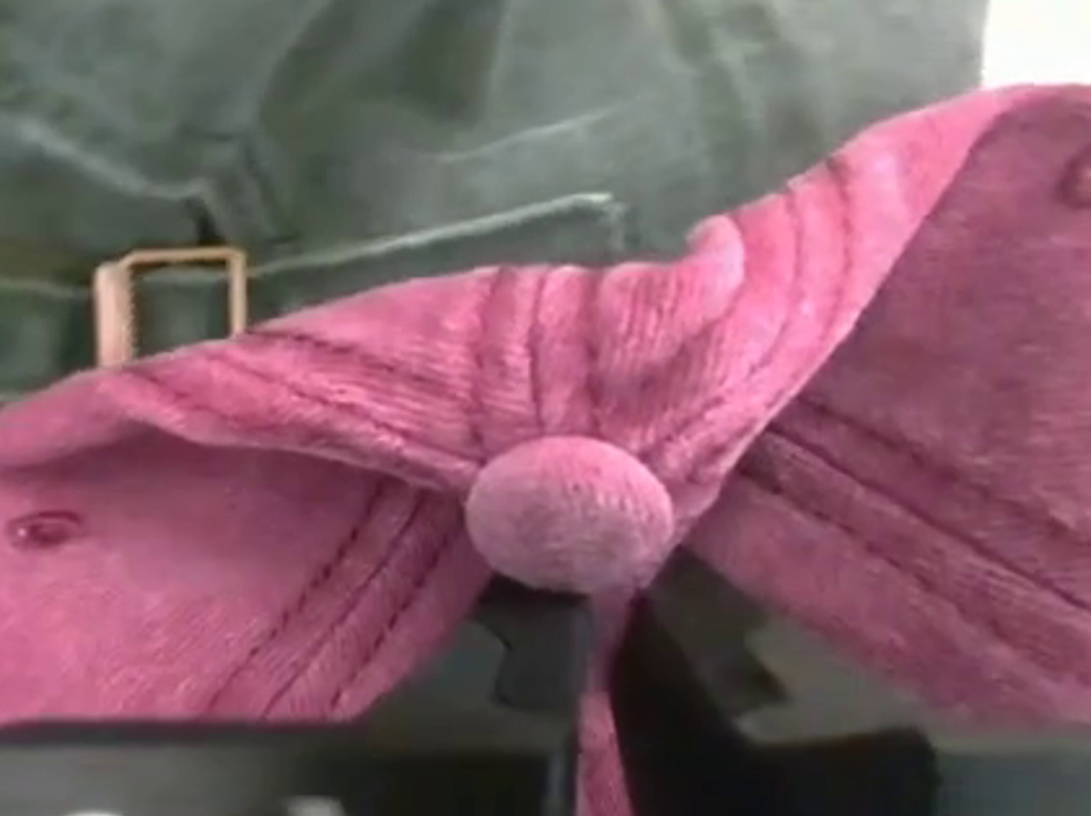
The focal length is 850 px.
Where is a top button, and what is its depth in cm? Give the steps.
Location: (566, 503)
Edge pixels: (467, 515), (672, 515)
Size in the image = 672 − 467 = 205 px
True size ≈ 2.1 cm
Depth = focal length × true size / size in the image = 850 × 2.1 / 205 = 8.7 cm
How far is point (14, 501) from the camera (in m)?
0.110
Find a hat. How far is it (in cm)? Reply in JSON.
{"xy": [975, 449], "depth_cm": 9.6}
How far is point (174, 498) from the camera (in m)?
0.109
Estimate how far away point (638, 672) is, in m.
0.081
